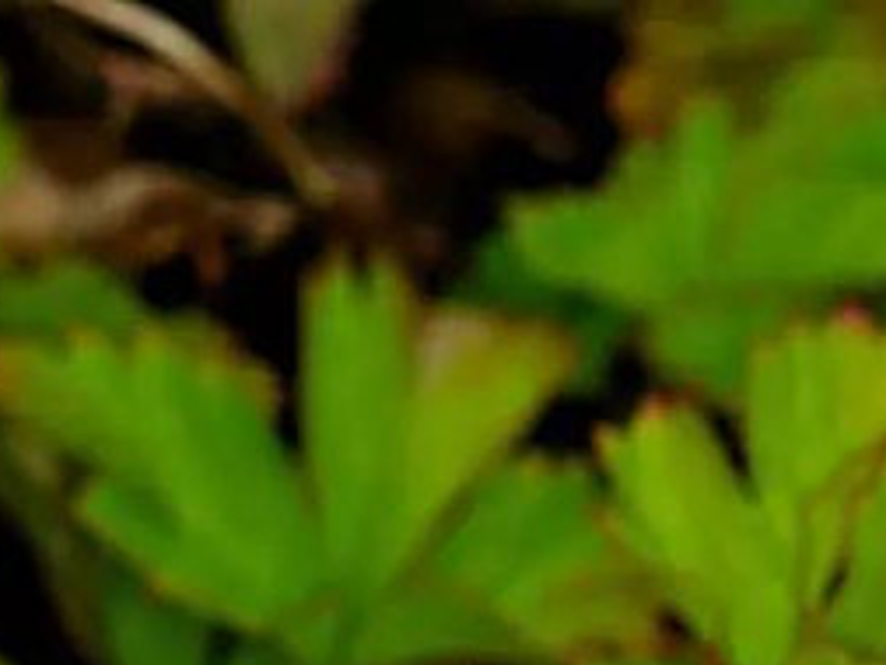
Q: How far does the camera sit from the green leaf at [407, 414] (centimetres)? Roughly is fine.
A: 17 centimetres
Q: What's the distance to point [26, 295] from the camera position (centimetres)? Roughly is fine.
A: 17 centimetres
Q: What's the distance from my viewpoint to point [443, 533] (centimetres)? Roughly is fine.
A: 17 centimetres
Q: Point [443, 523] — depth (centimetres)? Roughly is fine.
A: 17 centimetres
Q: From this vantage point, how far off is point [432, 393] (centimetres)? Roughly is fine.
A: 17 centimetres
